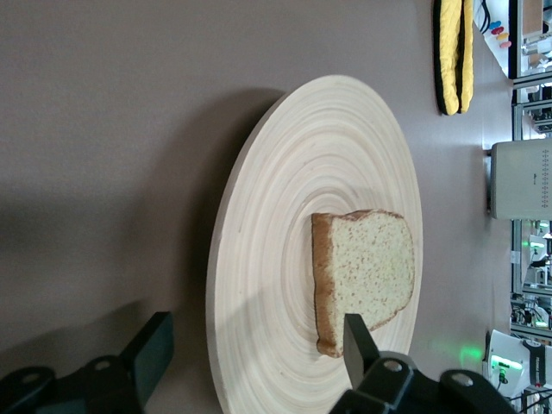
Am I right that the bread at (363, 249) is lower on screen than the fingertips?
no
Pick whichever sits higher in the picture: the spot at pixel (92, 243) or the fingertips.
the spot at pixel (92, 243)
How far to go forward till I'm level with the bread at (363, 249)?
14.3 cm
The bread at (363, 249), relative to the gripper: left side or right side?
right
